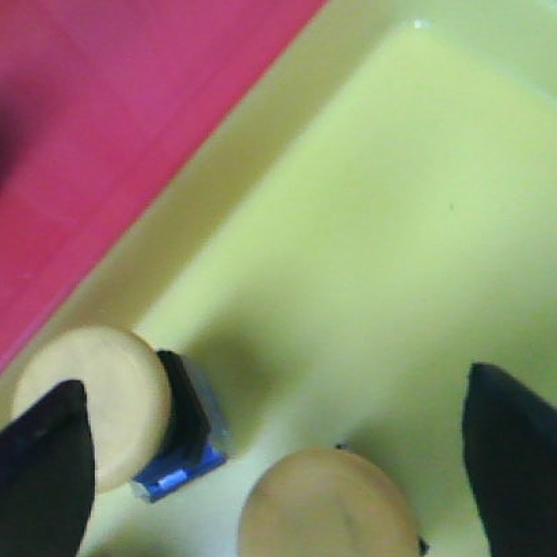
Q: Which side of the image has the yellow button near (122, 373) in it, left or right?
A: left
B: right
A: A: left
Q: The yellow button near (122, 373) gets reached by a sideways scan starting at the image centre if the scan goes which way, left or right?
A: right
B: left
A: B: left
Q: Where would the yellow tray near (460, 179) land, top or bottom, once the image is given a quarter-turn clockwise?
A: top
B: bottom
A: B: bottom
